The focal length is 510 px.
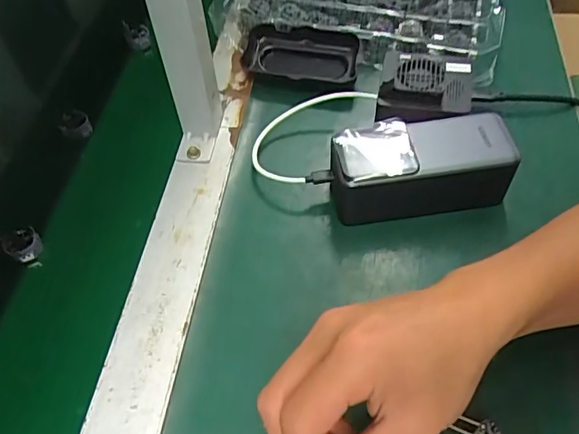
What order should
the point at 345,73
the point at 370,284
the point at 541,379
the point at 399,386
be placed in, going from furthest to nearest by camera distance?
the point at 345,73, the point at 370,284, the point at 541,379, the point at 399,386

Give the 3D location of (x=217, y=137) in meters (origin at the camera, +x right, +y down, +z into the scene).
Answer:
(-0.063, -0.070, 0.454)

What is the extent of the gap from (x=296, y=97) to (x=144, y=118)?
160 millimetres

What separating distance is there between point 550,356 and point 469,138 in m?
0.159

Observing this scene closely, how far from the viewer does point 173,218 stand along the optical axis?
40.6 centimetres

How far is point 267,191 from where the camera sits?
41.5cm

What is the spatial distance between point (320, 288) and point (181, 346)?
10.5cm

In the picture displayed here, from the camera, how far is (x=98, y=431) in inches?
12.35

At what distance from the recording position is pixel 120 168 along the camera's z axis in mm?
579

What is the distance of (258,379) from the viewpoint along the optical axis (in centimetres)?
33.1

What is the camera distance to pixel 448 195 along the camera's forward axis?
15.19 inches

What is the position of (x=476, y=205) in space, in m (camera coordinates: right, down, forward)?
(0.145, -0.009, 0.398)

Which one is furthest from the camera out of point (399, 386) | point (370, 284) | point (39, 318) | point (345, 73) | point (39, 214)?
point (39, 214)

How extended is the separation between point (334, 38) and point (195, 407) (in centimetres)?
35.0

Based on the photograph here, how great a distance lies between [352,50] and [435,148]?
0.514 feet

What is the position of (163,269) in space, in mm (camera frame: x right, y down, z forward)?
(-93, 39, 379)

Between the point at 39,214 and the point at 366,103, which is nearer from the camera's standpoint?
the point at 366,103

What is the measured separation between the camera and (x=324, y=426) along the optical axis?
217 mm

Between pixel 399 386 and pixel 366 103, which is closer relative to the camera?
pixel 399 386

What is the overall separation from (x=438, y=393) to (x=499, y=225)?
8.28 inches

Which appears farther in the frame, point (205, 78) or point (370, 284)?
point (205, 78)

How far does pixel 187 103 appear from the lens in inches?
16.75

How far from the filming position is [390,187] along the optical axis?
1.219 feet
